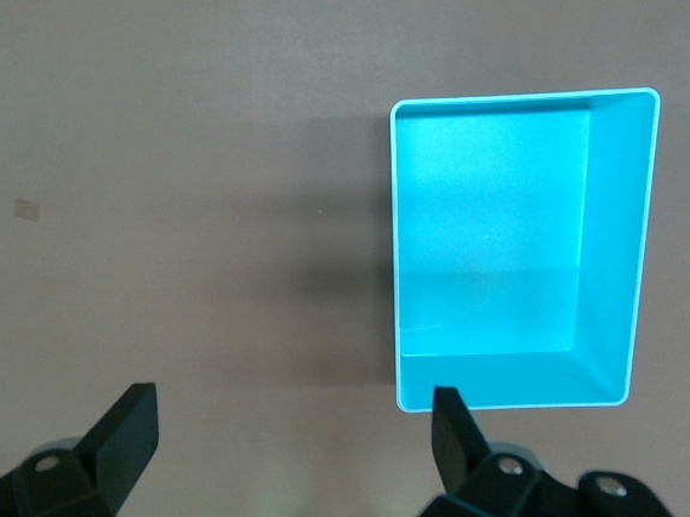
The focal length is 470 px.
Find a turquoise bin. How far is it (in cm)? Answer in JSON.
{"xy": [523, 189], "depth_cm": 53.8}
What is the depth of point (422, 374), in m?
0.55
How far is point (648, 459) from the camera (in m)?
0.61
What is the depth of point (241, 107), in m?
0.53
